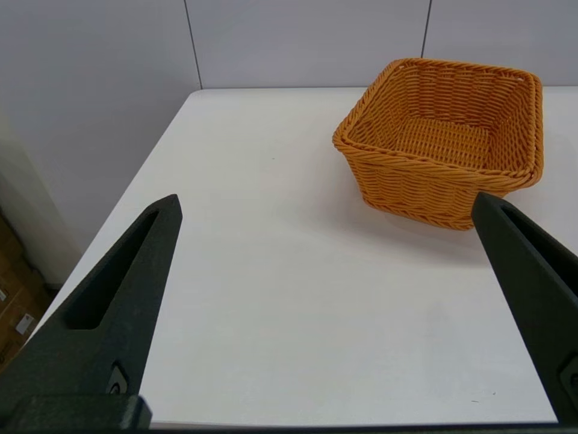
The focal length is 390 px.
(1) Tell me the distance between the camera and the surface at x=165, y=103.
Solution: 0.745 m
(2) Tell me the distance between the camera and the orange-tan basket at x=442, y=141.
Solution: 0.535 m
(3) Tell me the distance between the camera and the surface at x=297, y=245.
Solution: 0.400 m
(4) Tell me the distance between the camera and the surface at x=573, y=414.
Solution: 0.075 m
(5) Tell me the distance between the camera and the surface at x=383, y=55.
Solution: 0.667 m
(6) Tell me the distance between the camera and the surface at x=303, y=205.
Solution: 0.451 m
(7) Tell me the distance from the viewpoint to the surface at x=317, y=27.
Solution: 0.642 m
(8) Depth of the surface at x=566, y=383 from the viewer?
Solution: 0.077 m
